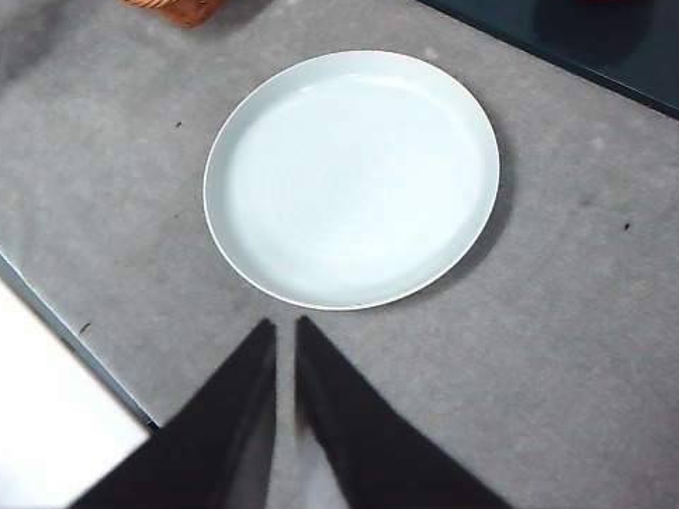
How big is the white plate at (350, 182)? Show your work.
Actual span ~ 18.4 cm
Edges: (204, 179), (498, 179)
Span in the image = 498 - 204 = 294 px
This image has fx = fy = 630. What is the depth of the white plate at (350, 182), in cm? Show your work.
Distance = focal length * actual span / span in the image = 630 * 18.4 / 294 = 39.4 cm
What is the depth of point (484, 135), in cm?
38.8
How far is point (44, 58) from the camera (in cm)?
54.2
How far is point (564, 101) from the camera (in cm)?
40.0
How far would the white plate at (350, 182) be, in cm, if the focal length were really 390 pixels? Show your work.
Distance = focal length * actual span / span in the image = 390 * 18.4 / 294 = 24.4 cm
